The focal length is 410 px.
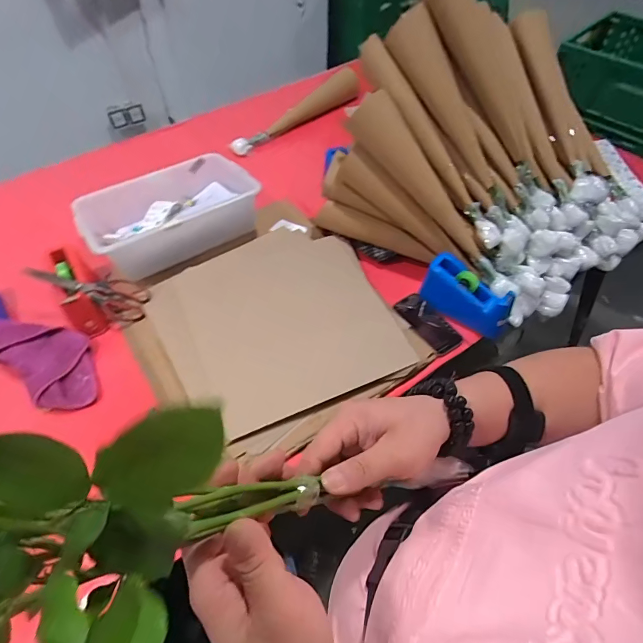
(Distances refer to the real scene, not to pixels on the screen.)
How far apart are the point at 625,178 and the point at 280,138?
1115 mm

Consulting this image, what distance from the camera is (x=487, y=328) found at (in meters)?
0.90

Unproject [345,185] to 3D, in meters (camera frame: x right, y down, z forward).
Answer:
(0.060, -0.328, 1.009)

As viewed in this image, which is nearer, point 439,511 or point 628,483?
point 628,483

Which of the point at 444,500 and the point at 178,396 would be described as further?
the point at 178,396

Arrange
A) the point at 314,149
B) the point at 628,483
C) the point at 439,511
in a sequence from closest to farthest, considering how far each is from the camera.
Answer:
the point at 628,483 < the point at 439,511 < the point at 314,149

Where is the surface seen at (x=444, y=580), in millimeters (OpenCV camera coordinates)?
(87, 184, 277)

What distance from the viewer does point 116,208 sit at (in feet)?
3.73

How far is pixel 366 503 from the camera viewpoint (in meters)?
0.33

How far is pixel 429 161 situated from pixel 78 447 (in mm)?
977

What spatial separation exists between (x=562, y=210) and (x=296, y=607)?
1087 mm

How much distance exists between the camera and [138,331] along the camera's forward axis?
92.8cm

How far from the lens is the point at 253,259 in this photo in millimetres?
1045

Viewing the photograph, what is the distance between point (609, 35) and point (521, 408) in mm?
1822

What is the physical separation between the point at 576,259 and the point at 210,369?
3.130 feet

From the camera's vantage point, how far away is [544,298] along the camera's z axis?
975mm

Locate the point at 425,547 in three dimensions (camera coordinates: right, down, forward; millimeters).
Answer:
(83, 180, 313)

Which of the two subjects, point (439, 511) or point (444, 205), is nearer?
point (439, 511)

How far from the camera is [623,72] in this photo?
132.8cm

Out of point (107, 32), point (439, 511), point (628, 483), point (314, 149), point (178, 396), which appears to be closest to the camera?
point (628, 483)

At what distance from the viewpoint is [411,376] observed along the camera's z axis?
2.719 feet

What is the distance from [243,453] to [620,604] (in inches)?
24.04

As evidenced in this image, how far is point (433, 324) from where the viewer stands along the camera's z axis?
93.8 cm
